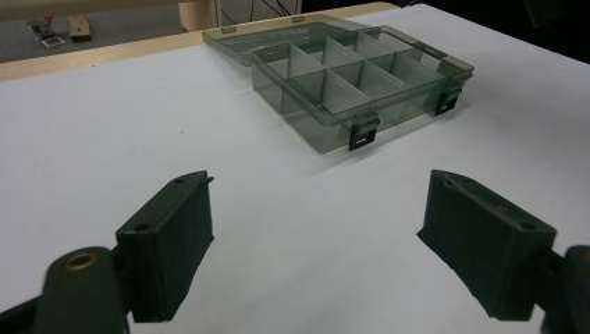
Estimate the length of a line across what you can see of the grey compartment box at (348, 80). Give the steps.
Physical span ≈ 22.5 cm
Edges: (257, 90), (472, 67)
Span in the image = √((472 - 257)² + (90 - 67)²) = 216 px
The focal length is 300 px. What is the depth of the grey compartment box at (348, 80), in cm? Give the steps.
Depth = focal length · physical span / span in the image = 300 · 22.5 / 216 = 31.2 cm
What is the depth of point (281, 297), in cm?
17.0
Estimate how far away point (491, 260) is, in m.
0.071
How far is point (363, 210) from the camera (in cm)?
21.9
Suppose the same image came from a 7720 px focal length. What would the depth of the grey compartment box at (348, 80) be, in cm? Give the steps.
Depth = focal length · physical span / span in the image = 7720 · 22.5 / 216 = 804.2 cm
